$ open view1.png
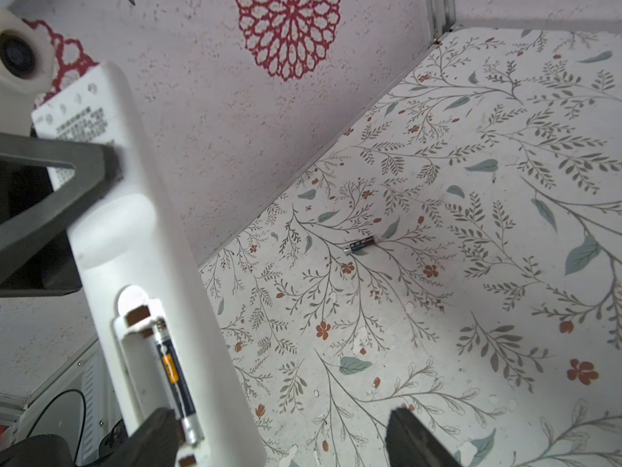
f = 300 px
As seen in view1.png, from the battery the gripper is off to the right.
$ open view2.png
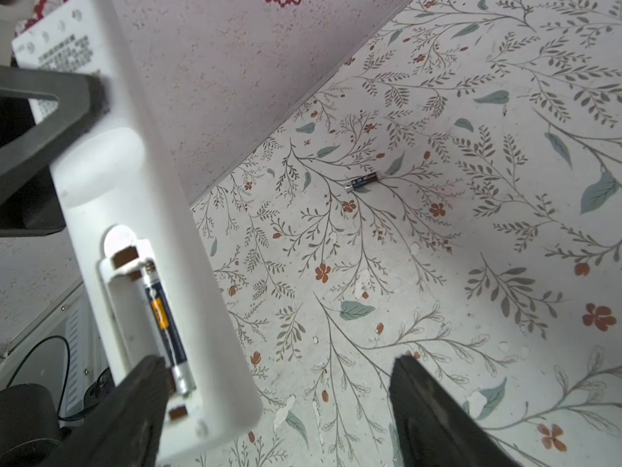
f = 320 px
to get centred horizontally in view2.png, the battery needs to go right.
